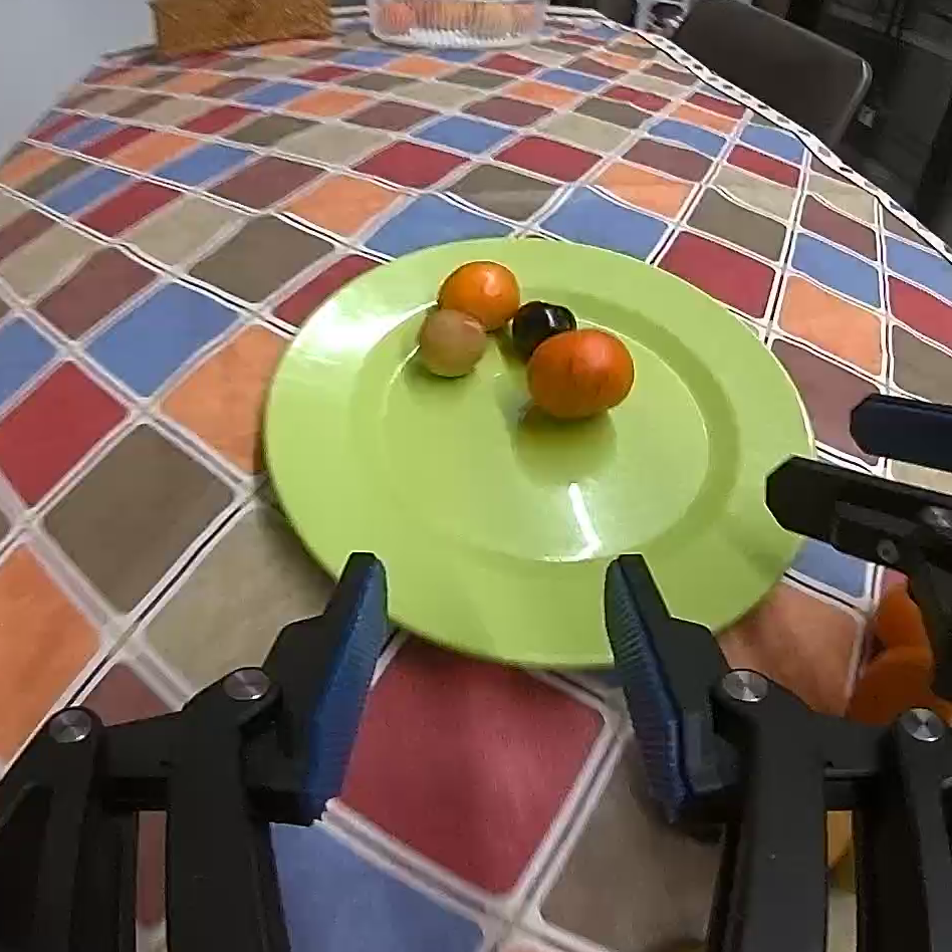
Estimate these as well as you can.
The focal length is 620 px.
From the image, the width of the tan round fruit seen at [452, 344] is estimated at 0.028 m.
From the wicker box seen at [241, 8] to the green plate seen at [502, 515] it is 0.800 m.
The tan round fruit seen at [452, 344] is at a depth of 0.246 m.
